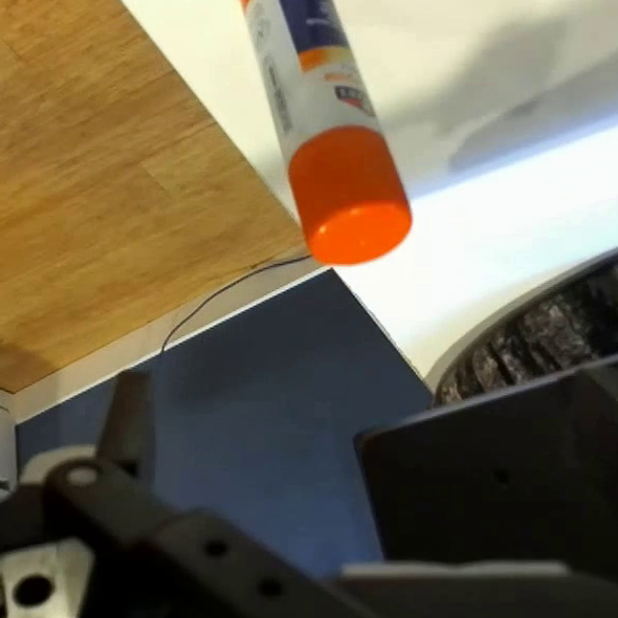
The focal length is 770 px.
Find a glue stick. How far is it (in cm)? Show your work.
Position in the image: (346, 184)
Opposite edges: (271, 112), (364, 86)
Apparent size = √((364 - 271)² + (112 - 86)²) = 97 px
Actual size ≈ 2.6 cm
Depth = focal length × actual size / apparent size = 770 × 2.6 / 97 = 20.6 cm
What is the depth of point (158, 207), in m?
1.472
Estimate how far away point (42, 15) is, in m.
1.073
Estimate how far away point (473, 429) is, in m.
0.292
